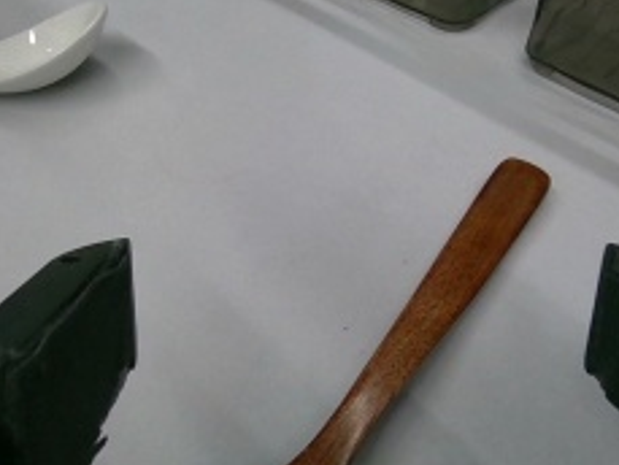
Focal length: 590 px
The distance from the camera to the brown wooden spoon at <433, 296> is 14 cm.
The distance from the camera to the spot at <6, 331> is 6 cm.
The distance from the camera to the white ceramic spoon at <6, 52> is 21 cm.
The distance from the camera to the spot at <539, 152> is 18 cm.
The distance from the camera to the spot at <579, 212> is 17 cm.
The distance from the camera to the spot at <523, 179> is 17 cm.
